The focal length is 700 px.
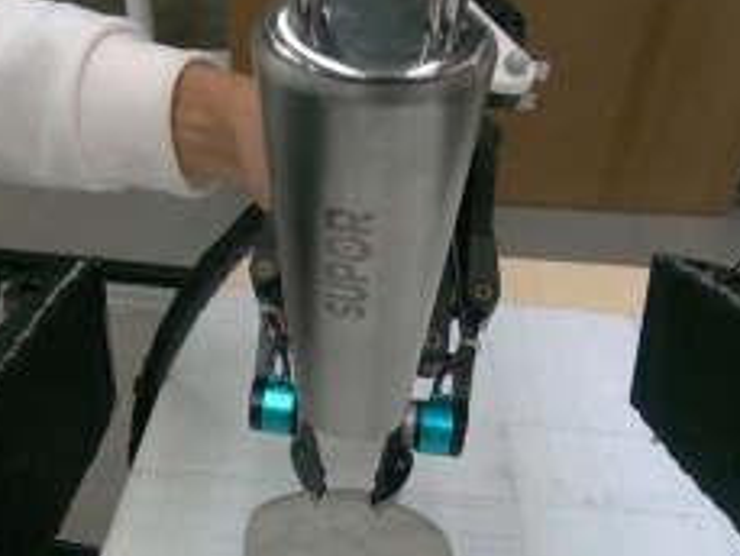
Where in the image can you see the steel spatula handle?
(370,273)

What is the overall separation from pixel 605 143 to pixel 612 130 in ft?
0.120

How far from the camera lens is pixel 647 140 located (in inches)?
76.39

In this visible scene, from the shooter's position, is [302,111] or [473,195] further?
[473,195]

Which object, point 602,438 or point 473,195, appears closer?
point 473,195

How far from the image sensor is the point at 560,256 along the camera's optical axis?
5.971 feet

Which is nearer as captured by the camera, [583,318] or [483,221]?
[483,221]

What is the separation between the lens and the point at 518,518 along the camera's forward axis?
445 mm

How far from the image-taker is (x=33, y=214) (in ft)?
5.780

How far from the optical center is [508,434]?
497 mm

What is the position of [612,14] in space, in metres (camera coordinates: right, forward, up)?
(0.580, 1.750, 0.638)

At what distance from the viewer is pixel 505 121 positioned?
185.6 centimetres

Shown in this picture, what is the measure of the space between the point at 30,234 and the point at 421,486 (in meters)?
1.539

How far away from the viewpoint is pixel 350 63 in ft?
0.290

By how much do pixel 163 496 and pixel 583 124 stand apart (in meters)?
1.695

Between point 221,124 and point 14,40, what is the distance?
12.0cm

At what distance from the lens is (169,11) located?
2548 millimetres

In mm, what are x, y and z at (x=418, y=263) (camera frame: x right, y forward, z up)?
(7, 113, 2)
